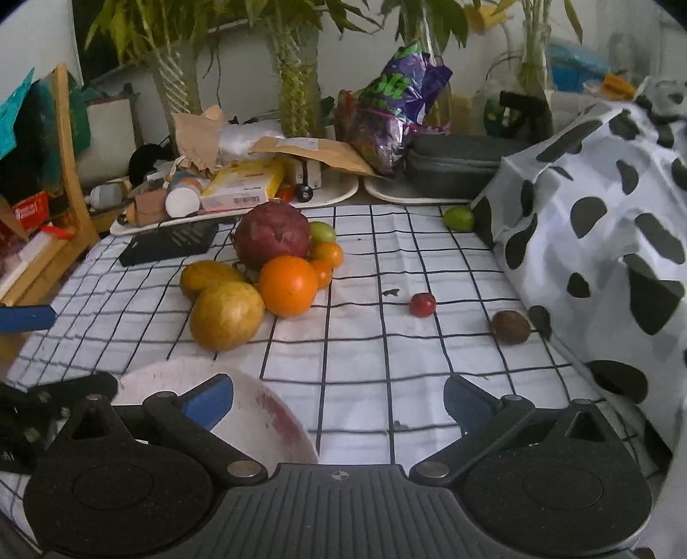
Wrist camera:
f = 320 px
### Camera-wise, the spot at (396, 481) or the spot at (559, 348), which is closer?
Closer: the spot at (396, 481)

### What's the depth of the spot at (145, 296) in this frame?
32.6 cm from the camera.

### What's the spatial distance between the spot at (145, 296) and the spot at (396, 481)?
Around 36.2 cm.

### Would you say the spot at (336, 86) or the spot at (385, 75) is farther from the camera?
I think the spot at (336, 86).

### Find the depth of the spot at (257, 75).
That's 85.3 cm.

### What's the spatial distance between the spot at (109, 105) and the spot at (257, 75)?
~51.2 cm

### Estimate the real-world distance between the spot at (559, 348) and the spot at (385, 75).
Around 41.1 cm.

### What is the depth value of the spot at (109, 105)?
About 69.6 cm.

